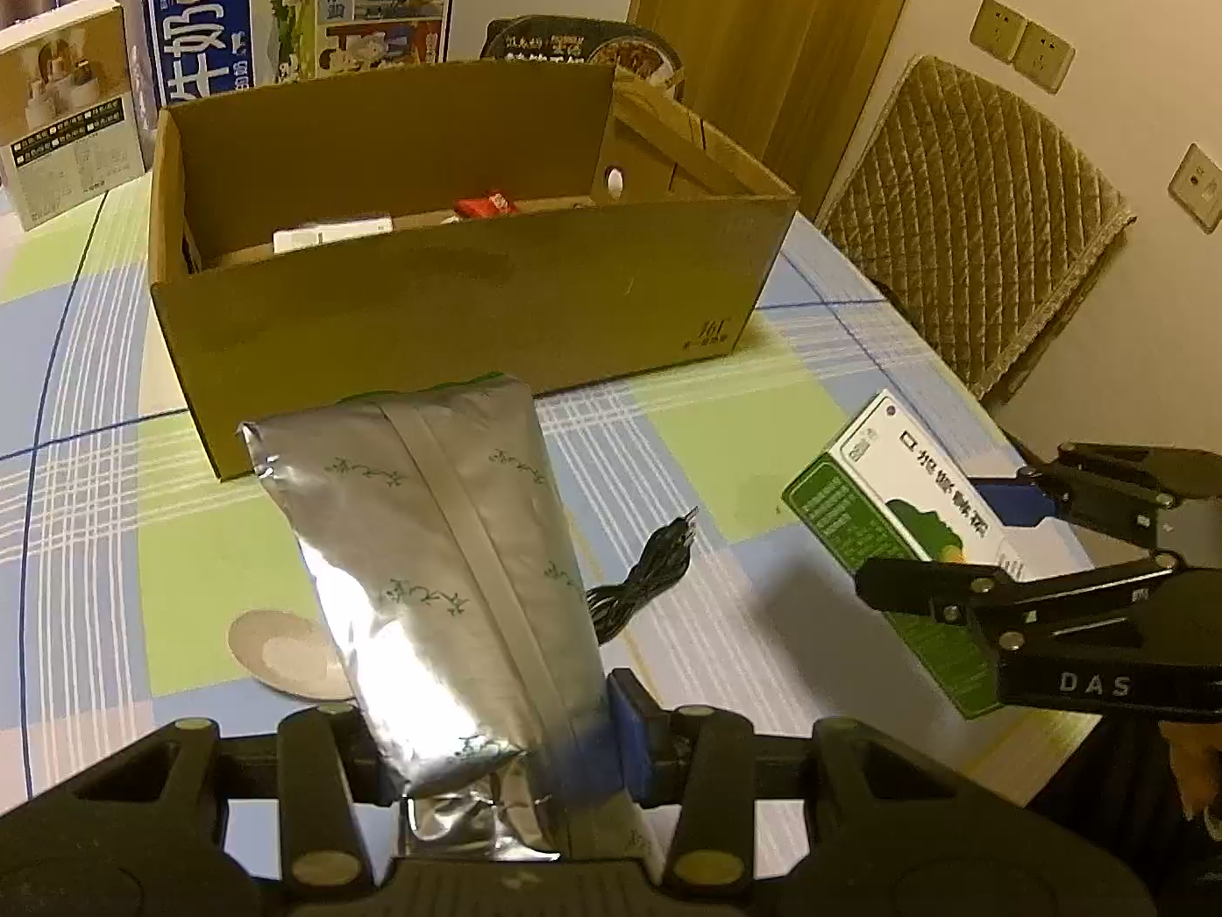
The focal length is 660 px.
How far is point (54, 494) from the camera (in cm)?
29.5
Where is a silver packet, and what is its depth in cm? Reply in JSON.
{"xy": [422, 505], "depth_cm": 11.5}
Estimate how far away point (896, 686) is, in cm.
29.2
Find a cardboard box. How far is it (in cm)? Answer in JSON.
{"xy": [582, 287], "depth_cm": 28.7}
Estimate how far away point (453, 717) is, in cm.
10.6
